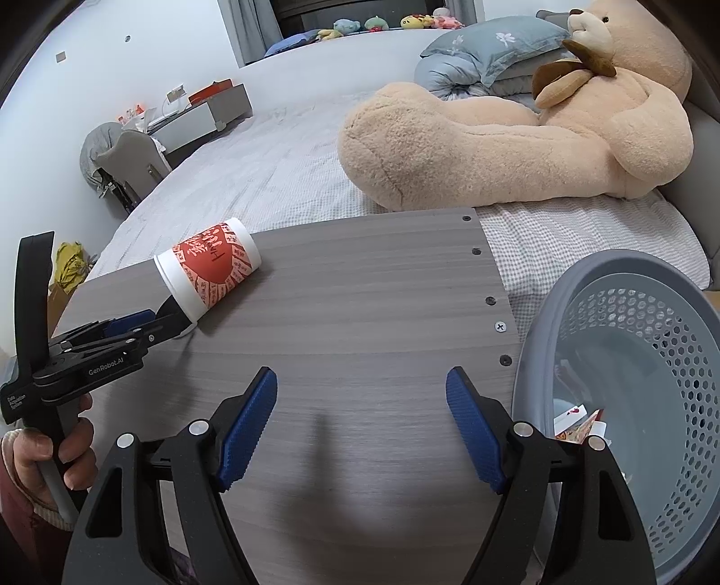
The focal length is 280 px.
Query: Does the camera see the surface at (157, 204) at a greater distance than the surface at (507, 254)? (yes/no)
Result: yes
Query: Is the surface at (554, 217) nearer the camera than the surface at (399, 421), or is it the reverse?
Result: the surface at (399, 421)
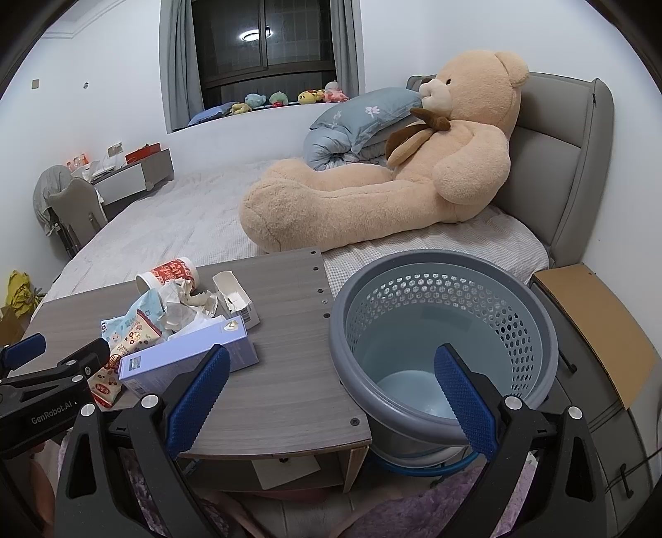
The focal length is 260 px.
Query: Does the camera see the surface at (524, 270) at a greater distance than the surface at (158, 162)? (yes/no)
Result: no
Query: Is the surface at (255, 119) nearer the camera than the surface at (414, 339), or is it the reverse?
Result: the surface at (414, 339)
